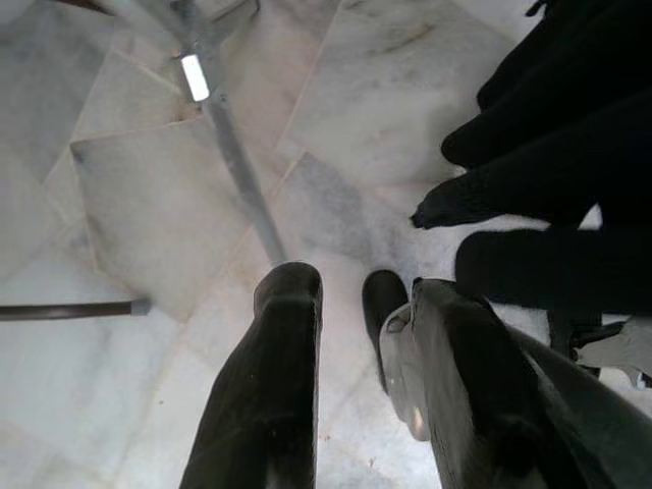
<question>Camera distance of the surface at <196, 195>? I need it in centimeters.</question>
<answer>Around 64.6 cm.</answer>
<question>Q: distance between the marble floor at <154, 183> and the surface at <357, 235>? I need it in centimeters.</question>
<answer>Close to 32.8 cm.</answer>
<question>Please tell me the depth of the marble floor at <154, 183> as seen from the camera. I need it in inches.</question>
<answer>The marble floor at <154, 183> sits about 25.6 in away.</answer>
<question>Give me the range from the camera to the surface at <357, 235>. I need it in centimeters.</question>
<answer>Around 63.6 cm.</answer>
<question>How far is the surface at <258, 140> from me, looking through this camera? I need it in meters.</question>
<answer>Approximately 0.641 m.</answer>
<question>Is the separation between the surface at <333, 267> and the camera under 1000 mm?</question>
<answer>yes</answer>
